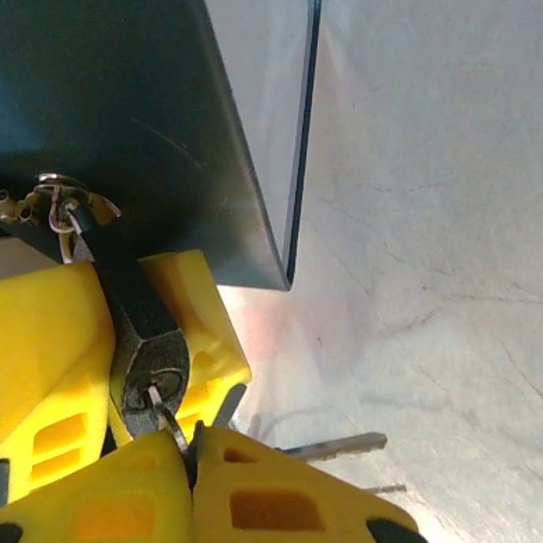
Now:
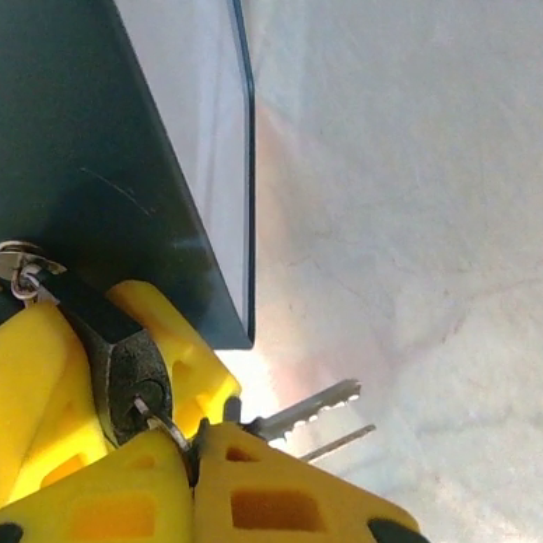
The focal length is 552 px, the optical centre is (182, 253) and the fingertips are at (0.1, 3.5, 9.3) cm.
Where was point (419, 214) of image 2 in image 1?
[422, 211]
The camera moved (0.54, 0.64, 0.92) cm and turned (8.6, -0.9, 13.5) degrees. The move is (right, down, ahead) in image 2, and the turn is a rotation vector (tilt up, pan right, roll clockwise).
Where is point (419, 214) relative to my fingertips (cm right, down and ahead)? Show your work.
Match in image 1: (422, 211)
Lens distortion: small
Without the rotation = (422, 211) rotated by (-8.6, 0.9, -13.5) degrees = (424, 237)
Shift in y = 237 - 214 = 23 px
Pixels from centre = 237 - 253 = -16 px
Depth = (focal length · move down - pixels from centre · move ahead) / shift = (552 · 0.64 - (-16) · 0.92) / 23 = (353.28 - (-14.72)) / 23 = 368 / 23 = 16.0 cm
Right of the camera = (x - centre x) · depth / focal length = (419 - 182) · 16.0 / 552 = 6.9 cm
Down from the camera = (y - centre y) · depth / focal length = (214 - 253) · 16.0 / 552 = -1.1 cm
Offset = (right, down, depth) - fingertips = (6.9, -1.1, 16.0) - (0.1, 3.5, 9.3) = (6.8, -4.6, 6.7) cm
Between the fingers? no
